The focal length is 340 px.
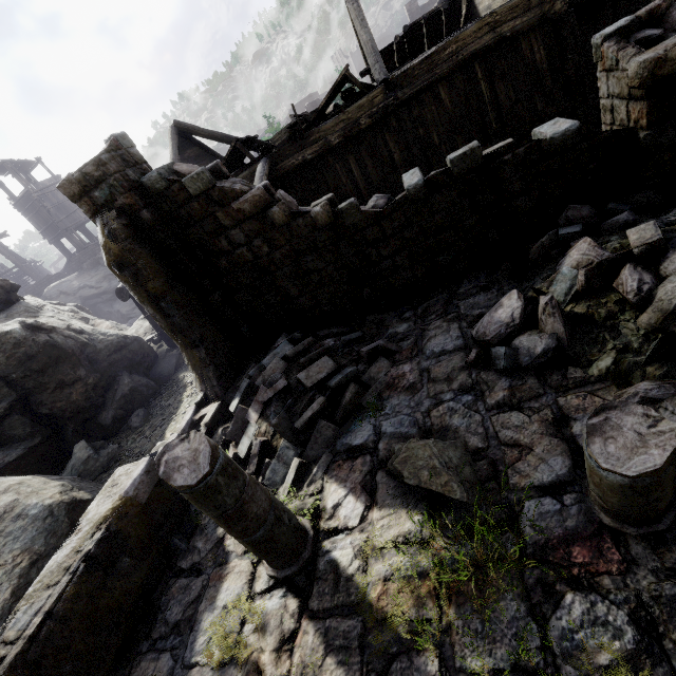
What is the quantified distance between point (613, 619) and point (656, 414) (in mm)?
1681

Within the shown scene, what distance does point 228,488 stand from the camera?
356cm

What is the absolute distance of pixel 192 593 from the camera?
15.6ft

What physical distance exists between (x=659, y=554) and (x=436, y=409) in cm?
269

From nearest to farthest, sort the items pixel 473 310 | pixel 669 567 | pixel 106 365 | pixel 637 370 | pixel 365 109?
pixel 669 567 → pixel 637 370 → pixel 473 310 → pixel 365 109 → pixel 106 365

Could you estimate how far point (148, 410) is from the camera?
11.7 metres

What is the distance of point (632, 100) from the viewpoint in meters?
5.34

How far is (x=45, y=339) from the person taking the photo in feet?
33.3

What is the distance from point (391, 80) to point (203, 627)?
45.1ft

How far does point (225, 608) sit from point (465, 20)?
2213cm

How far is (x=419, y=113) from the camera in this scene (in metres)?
10.8

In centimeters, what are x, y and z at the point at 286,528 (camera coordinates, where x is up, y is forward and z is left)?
(-233, 413, 63)

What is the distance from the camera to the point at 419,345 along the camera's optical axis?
6.41 m

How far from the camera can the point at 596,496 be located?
10.4 ft

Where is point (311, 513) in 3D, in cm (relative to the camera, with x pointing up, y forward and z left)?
(-251, 482, 38)

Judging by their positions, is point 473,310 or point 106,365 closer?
point 473,310

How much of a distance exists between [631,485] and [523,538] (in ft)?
4.05

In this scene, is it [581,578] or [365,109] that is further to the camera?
[365,109]

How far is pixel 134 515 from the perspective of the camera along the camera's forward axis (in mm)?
5156

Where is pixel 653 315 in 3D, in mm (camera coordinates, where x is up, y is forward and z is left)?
(265, 3951, -3686)

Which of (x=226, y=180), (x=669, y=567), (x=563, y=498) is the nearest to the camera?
(x=669, y=567)

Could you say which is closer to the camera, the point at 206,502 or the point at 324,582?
the point at 206,502

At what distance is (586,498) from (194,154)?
64.5ft
